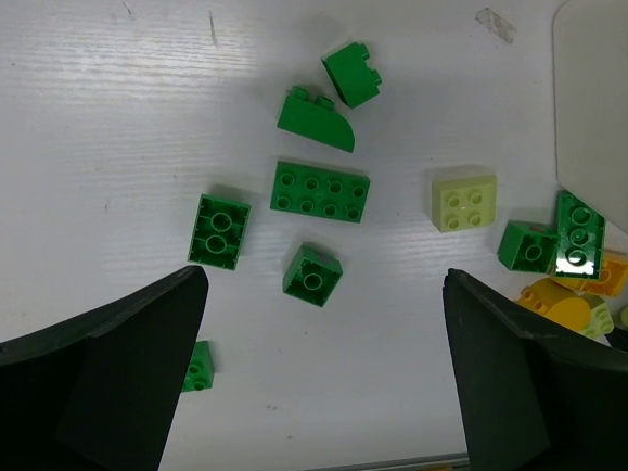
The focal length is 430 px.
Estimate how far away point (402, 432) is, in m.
0.40
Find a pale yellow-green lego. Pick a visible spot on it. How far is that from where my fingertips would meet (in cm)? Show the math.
Where the fingertips would meet: pixel (317, 277), depth ≈ 14.9 cm
Pale yellow-green lego: pixel (463, 203), depth ≈ 29.0 cm
Forward = object depth − fingertip depth = 29.0 − 14.9 = 14.1 cm
Right of the fingertips ≈ 9.3 cm
Down from the fingertips ≈ -3.4 cm
Total distance = √(forward² + right² + down²) = √(14.1² + 9.3² + (-3.4)²) = 17.2 cm
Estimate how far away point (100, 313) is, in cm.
10.0
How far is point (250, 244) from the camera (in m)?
0.30
